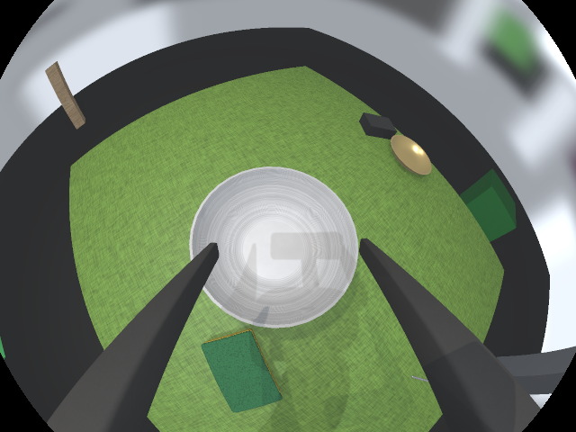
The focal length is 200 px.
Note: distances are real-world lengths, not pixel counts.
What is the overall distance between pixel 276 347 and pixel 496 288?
52.1 centimetres

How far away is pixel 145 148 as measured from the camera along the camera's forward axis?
290mm

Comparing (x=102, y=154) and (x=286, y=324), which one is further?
(x=102, y=154)

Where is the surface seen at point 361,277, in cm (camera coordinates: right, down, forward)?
(9.8, 8.3, 24.4)

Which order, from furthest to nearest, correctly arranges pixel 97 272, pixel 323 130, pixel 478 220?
pixel 478 220 → pixel 323 130 → pixel 97 272

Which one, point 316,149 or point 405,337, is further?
point 316,149

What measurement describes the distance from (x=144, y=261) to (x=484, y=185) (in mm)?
2004

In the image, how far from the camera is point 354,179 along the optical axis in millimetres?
316

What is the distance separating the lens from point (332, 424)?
0.148m

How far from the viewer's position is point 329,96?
43.3 cm

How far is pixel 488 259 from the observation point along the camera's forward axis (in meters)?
0.293

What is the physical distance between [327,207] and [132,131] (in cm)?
42.1

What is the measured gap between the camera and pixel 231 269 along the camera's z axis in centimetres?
21.7

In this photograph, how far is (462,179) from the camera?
1616 mm

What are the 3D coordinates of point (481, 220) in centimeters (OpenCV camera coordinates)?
(161.0, 4.1, 109.4)

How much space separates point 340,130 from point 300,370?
0.415 meters

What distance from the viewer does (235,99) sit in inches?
14.83
